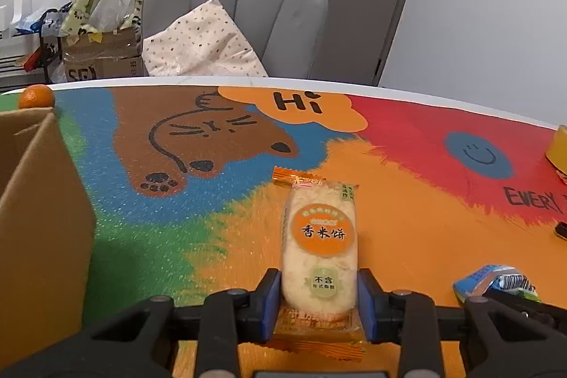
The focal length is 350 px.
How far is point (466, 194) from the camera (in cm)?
31.7
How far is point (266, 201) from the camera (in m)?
0.257
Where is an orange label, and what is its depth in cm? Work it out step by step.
Position in the image: (322, 228)
Edges: (291, 230), (354, 230)
Size in pixels = 354 - 291 = 63 px
True size: about 2.9 cm
Distance from the camera = focal length * true size / size in pixels = 350 * 2.9 / 63 = 16.1 cm
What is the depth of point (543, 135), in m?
0.499
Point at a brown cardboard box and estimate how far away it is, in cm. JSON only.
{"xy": [19, 171], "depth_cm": 9.5}
